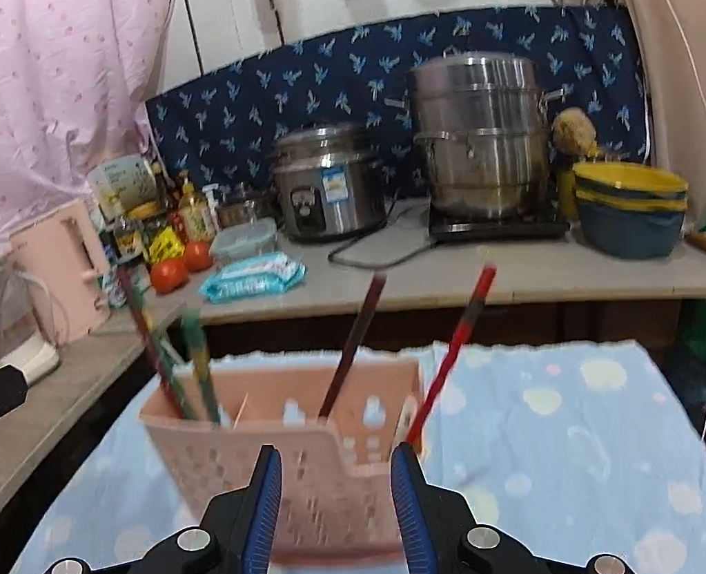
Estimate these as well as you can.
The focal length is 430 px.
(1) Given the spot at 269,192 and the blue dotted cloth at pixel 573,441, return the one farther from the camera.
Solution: spot at 269,192
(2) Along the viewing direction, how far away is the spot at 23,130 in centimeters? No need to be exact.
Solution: 74
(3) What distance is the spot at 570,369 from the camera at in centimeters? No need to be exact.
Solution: 46
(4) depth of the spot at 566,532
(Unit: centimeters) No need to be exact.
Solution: 26
